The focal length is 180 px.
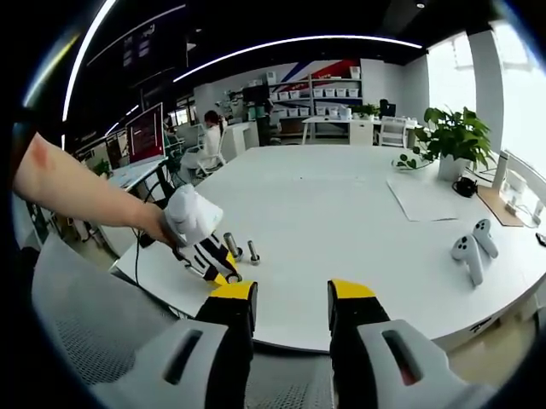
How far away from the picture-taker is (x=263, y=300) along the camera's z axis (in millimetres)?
281

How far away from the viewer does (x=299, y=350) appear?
7.89 inches

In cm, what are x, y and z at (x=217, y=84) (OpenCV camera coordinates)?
(-238.3, -414.2, 498.1)

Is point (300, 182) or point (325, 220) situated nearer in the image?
point (325, 220)

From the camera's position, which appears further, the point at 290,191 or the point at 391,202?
the point at 290,191

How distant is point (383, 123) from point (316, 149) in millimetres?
2224

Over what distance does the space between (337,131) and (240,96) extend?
3033 millimetres

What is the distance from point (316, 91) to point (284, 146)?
4492 millimetres

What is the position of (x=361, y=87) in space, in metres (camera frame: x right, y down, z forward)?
(2.173, -3.344, 4.086)

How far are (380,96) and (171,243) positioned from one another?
569.7 centimetres

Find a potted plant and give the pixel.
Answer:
[452,136]

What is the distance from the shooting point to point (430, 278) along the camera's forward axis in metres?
0.25

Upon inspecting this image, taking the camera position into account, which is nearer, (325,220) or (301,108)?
(325,220)

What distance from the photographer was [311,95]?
4.59 meters

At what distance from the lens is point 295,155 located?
1004mm

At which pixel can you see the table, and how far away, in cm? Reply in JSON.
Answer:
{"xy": [341, 213], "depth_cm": 47.9}

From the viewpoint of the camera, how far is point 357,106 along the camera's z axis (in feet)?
9.60

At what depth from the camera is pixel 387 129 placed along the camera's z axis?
97.69 inches

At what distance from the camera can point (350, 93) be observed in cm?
425.2

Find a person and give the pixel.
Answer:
(207,136)
